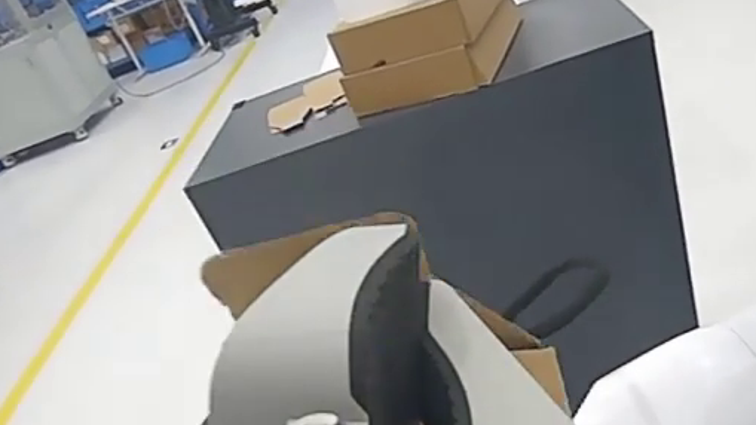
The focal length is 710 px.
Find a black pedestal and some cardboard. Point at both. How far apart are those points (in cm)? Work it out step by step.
Black pedestal: pixel (541, 168), depth ≈ 105.6 cm
Cardboard: pixel (455, 70), depth ≈ 99.2 cm
Difference across the image ≈ 18.2 cm
Depth difference = 105.6 − 99.2 = 6.4 cm
Total distance = √(difference across the image² + depth difference²) = √(18.2² + 6.4²) = 19.3 cm
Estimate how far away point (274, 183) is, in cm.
108.3
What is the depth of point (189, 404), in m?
2.17
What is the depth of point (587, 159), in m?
1.05
